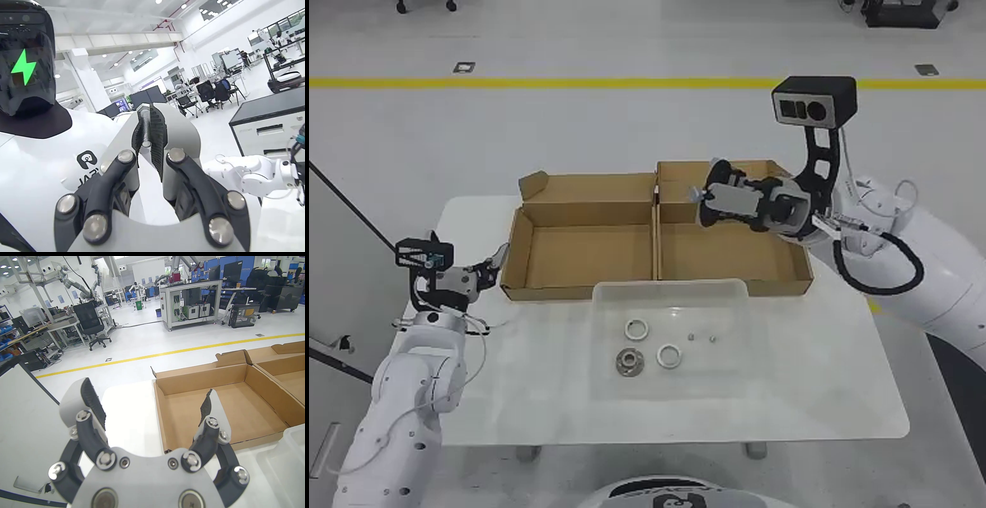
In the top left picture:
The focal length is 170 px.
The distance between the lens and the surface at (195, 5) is 5.5 m.
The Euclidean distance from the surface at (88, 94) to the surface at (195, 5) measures 4.9 m.
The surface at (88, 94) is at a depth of 4.6 m.
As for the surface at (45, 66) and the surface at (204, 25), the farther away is the surface at (204, 25).
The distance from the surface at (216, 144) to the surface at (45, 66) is 2.5 m.
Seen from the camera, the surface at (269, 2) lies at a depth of 4.2 m.
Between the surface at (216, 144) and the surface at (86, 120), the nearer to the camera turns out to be the surface at (86, 120).
